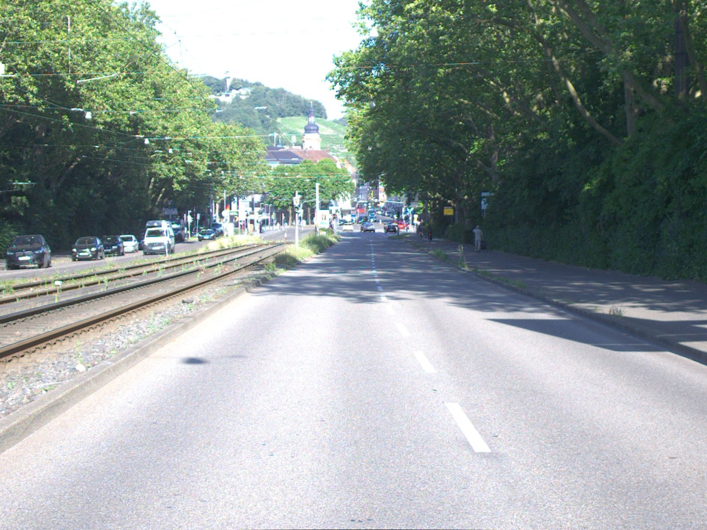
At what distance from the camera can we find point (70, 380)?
1413 cm

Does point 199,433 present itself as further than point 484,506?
Yes

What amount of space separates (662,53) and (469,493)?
35684 millimetres

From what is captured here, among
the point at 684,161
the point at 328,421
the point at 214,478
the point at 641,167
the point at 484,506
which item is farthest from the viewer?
the point at 641,167

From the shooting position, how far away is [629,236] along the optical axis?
165ft

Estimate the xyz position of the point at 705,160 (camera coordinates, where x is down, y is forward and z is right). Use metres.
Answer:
(-2.66, 38.91, 9.04)

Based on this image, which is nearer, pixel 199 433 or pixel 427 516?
pixel 427 516

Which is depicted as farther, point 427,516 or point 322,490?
point 322,490

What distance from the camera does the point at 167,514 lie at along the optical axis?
817 centimetres

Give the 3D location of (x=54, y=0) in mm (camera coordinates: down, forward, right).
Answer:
(-13209, 76166, -15035)

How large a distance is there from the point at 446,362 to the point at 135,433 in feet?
21.7

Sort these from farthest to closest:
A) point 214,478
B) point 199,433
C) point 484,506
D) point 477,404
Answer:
point 477,404 → point 199,433 → point 214,478 → point 484,506

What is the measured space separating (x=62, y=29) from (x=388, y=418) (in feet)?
218

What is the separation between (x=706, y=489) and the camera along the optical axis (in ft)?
29.9

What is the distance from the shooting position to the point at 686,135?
35365mm

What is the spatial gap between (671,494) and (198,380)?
23.6 ft

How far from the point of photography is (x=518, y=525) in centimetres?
788

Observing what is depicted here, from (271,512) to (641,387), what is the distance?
24.9ft

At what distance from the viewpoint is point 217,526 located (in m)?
7.81

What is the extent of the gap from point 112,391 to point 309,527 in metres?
6.57

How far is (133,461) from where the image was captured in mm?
10004

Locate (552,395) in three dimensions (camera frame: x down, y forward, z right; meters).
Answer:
(1.22, 14.22, 1.87)

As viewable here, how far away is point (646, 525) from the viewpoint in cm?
792
